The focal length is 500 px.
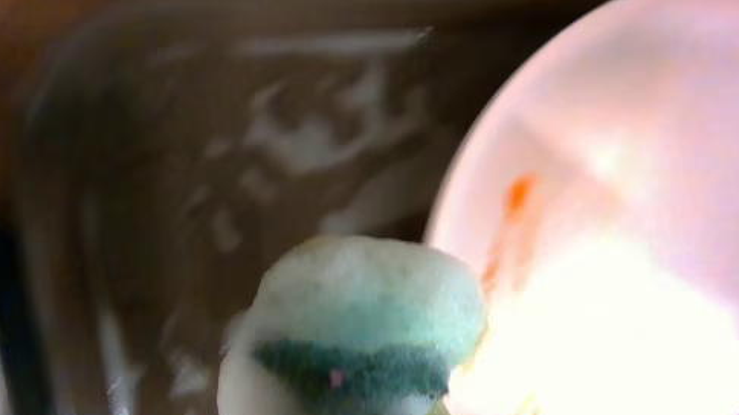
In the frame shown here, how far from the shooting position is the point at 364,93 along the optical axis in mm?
157

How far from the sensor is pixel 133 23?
13.8 cm

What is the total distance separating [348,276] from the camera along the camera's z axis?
91mm

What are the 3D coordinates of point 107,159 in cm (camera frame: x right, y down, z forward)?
(-7.9, -1.5, 14.7)

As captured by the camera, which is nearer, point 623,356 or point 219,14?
point 219,14

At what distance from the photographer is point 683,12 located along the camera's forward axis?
16.3cm

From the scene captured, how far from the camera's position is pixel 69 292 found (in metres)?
0.142

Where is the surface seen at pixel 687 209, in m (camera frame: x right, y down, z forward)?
(0.114, 0.001, 0.179)

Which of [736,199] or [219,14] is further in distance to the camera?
[736,199]

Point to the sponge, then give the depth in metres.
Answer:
(356, 324), 0.087 metres

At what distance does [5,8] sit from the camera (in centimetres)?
14.0

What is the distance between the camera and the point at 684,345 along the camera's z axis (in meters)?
0.187

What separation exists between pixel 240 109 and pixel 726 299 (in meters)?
0.188

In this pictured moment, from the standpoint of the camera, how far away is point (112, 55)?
14.0 centimetres

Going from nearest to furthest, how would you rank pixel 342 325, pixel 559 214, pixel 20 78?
pixel 342 325 → pixel 20 78 → pixel 559 214

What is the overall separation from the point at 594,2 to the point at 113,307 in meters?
0.183

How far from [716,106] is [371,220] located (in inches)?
4.97

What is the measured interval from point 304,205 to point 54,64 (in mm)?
80
